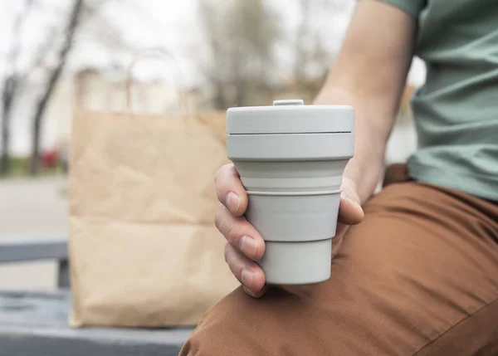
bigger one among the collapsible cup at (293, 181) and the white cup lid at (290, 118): collapsible cup
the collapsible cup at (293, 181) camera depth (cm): 70
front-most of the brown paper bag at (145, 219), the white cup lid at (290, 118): white cup lid
